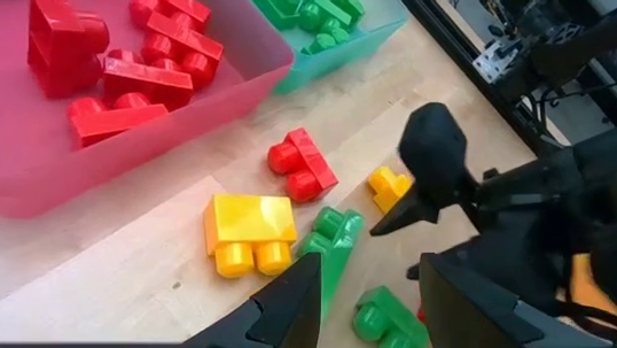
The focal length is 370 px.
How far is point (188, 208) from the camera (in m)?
0.297
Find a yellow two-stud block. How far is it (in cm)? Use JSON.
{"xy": [248, 219], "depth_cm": 28.7}
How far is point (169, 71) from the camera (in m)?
0.302
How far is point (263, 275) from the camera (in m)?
0.306
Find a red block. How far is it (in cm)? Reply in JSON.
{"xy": [296, 161], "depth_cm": 34.8}
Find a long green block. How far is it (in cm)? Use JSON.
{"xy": [332, 239], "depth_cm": 32.2}
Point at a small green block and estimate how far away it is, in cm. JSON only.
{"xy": [385, 325], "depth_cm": 31.5}
